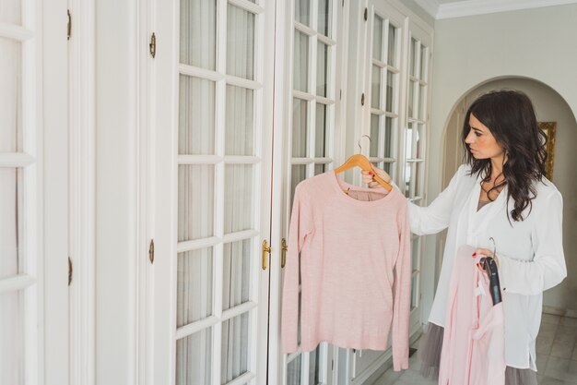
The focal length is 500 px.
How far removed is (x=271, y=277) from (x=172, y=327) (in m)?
0.64

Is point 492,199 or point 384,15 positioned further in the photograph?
point 384,15

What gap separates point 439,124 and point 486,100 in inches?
95.7

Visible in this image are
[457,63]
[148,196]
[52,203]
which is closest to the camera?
[52,203]

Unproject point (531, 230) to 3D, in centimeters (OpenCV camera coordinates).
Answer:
(94, 15, 194)

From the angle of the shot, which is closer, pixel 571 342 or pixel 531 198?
pixel 531 198

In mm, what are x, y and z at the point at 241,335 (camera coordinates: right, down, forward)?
(-206, 619, 2174)

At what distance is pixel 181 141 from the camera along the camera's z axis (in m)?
1.78

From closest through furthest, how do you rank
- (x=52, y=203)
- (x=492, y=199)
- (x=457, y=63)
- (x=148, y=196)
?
1. (x=52, y=203)
2. (x=148, y=196)
3. (x=492, y=199)
4. (x=457, y=63)

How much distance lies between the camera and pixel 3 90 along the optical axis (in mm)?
1264

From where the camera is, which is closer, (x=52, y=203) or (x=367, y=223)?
(x=52, y=203)

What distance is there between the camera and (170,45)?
5.47ft

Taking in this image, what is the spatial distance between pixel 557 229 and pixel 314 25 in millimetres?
1431

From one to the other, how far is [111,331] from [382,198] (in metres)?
1.25

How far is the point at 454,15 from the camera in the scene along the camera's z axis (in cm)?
423

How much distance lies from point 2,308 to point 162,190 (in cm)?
58

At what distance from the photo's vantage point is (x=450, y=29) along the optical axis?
14.0 ft

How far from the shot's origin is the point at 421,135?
4258 millimetres

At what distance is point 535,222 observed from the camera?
192cm

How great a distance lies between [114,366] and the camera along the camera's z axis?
5.17 ft

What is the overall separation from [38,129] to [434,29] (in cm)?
378

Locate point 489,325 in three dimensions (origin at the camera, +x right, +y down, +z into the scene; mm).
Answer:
(707, 466, 1763)

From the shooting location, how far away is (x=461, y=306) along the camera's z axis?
189cm
